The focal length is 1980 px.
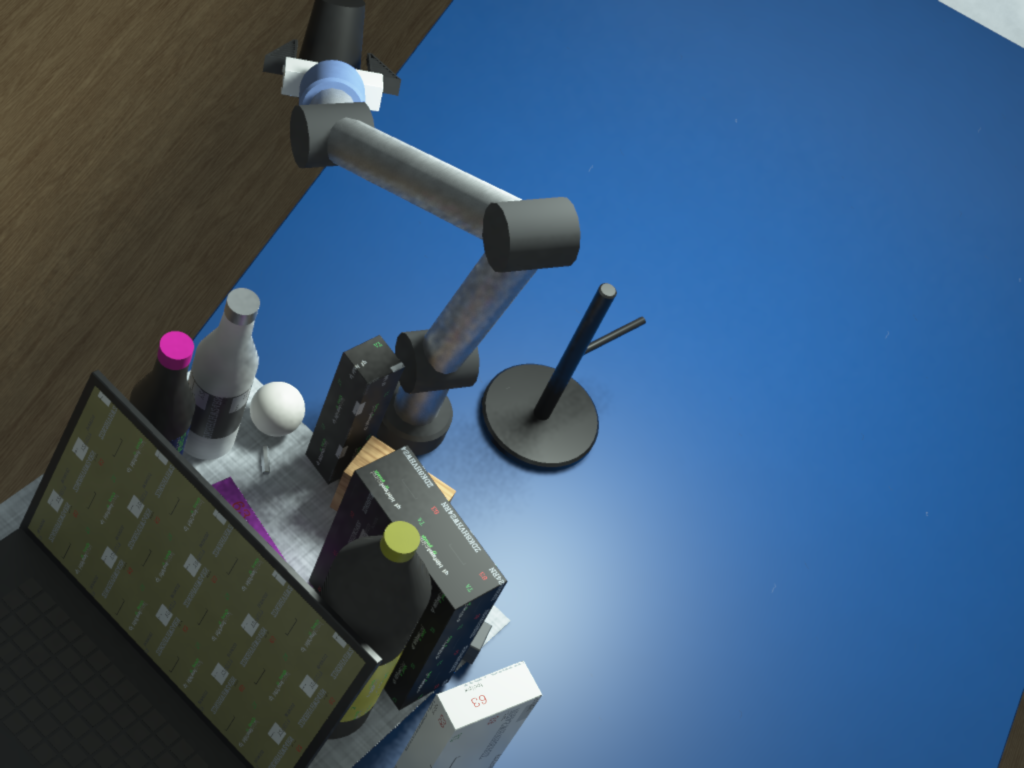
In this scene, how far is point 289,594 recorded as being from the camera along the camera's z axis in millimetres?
1675

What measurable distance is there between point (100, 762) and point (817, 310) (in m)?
1.001

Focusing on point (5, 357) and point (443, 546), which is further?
point (5, 357)

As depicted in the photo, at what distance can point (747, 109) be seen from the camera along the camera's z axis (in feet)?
8.064

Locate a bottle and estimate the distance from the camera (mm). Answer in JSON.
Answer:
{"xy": [223, 378], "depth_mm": 1852}

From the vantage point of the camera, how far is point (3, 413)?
2.911 m

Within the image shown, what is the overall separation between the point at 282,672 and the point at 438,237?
65.4 cm

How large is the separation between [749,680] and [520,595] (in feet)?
0.816

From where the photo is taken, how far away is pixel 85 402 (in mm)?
1741

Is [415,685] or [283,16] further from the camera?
[283,16]

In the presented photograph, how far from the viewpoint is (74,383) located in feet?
9.750

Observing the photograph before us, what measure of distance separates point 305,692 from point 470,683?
143mm

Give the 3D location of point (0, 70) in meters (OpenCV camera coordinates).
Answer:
(-0.842, -0.516, 3.259)

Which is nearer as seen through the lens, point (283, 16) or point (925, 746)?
point (925, 746)

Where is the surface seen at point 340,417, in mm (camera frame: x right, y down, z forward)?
(-165, 32, 1909)

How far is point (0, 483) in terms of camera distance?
2.847 meters

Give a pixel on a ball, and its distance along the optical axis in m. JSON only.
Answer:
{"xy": [277, 409], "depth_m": 1.962}

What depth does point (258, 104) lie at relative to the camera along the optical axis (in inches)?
132.80

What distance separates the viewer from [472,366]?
194.6cm
